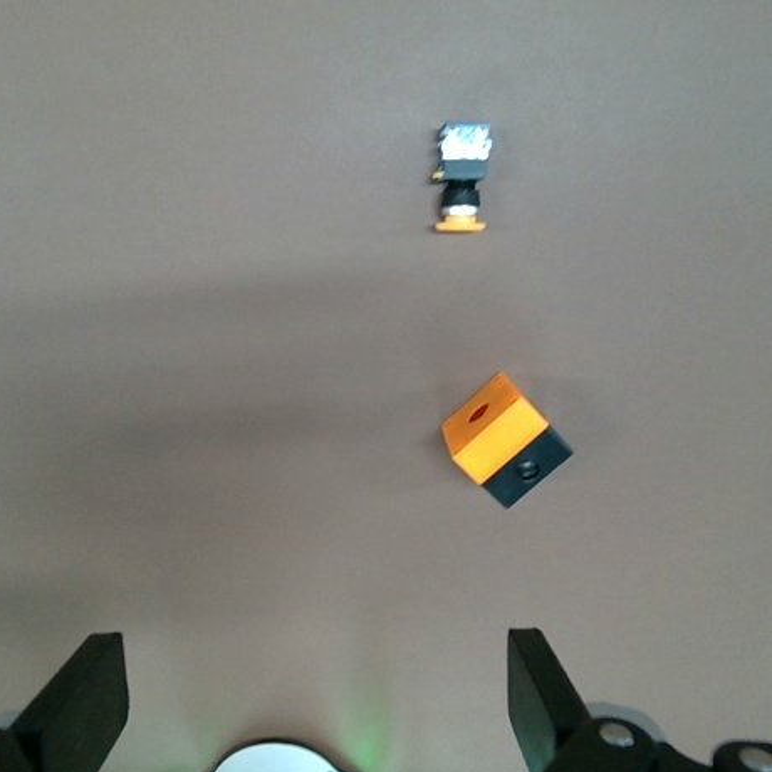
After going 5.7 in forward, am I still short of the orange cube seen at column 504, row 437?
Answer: Yes
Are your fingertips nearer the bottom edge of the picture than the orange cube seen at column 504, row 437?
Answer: Yes.
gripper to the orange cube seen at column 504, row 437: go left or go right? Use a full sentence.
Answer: Relative to the end effector, the orange cube seen at column 504, row 437 falls on the right.
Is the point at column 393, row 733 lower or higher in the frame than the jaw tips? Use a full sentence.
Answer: In the frame, the point at column 393, row 733 appears lower than the jaw tips.
